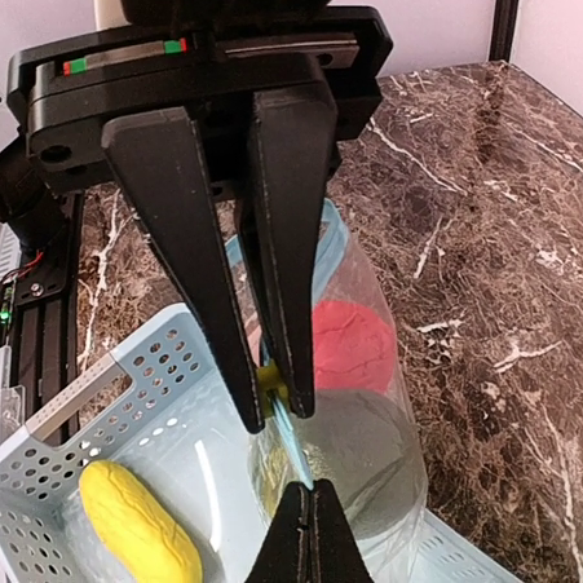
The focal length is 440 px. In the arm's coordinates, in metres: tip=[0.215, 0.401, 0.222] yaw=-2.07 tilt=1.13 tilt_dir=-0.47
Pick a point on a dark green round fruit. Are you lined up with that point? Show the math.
Dark green round fruit: at (362, 456)
Going straight down, the gripper lands at: (329, 549)
Offset right in the picture ≈ 0.015 m
Offset up in the picture ≈ 0.018 m
Picture right, in the arm's axes = (cos(yaw), sin(yaw)) = (cos(-2.07), sin(-2.07)) = (-0.479, -0.878)
Picture up, in the arm's axes = (-sin(yaw), cos(yaw)) = (0.878, -0.479)
Move = offset right × picture right + offset up × picture up = 0.015 × (-0.479, -0.878) + 0.018 × (0.878, -0.479) = (0.009, -0.022) m
Target = tip + move = (0.215, 0.401) + (0.009, -0.022) = (0.224, 0.379) m
Length of the move = √(0.009² + (-0.022)²) = 0.024 m
Lined up (within 0.02 m)? 0.024 ≥ 0.02, so no
